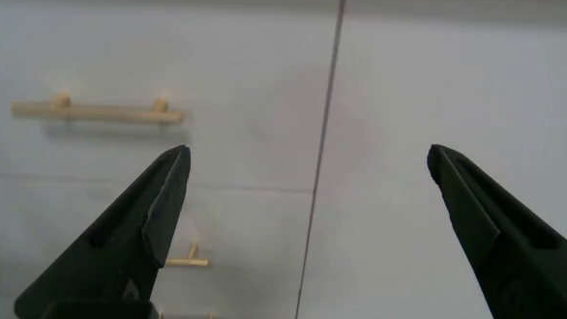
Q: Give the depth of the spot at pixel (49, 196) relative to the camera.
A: 38.1 cm
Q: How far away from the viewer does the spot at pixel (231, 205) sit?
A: 39.9 cm
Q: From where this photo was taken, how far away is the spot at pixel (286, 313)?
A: 62.3 cm
